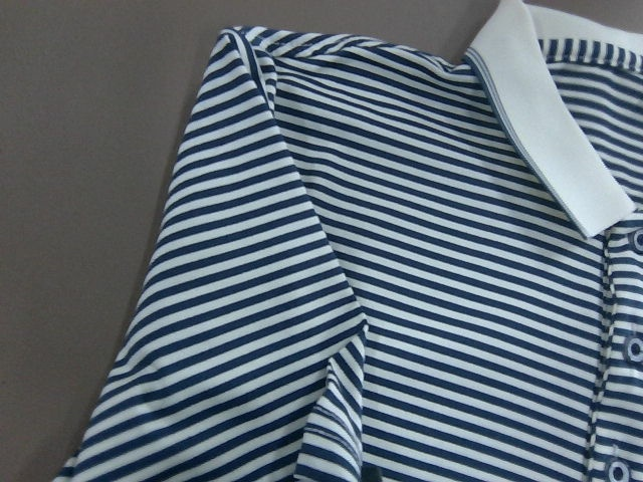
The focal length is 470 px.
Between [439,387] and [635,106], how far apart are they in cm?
18.2

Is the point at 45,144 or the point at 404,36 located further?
the point at 404,36

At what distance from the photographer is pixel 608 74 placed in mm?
241

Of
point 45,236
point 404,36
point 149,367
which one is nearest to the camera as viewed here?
point 149,367

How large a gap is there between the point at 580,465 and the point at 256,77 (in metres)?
0.215

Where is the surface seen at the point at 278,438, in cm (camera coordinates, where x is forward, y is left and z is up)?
(16.9, 1.6, -7.0)

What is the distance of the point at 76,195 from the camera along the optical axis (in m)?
0.195

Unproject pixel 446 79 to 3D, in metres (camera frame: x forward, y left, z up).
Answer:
(0.224, -0.060, 0.079)

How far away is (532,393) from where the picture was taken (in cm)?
19.9

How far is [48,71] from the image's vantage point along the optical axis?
8.03 inches

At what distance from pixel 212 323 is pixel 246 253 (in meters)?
0.030

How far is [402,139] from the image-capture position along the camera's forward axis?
0.216m

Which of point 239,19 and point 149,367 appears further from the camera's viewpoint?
point 239,19

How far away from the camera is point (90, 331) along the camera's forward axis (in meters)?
0.184

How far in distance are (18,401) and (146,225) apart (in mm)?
81

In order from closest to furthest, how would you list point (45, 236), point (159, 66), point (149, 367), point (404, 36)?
point (149, 367) → point (45, 236) → point (159, 66) → point (404, 36)

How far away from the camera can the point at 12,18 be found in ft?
0.678

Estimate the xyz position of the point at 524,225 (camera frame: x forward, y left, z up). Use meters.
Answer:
(0.218, -0.094, 0.009)

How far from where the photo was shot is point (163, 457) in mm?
160

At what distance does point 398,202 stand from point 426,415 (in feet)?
0.297

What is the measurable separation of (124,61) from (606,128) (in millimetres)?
236

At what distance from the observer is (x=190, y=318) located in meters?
0.173

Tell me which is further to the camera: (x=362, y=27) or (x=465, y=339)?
(x=362, y=27)
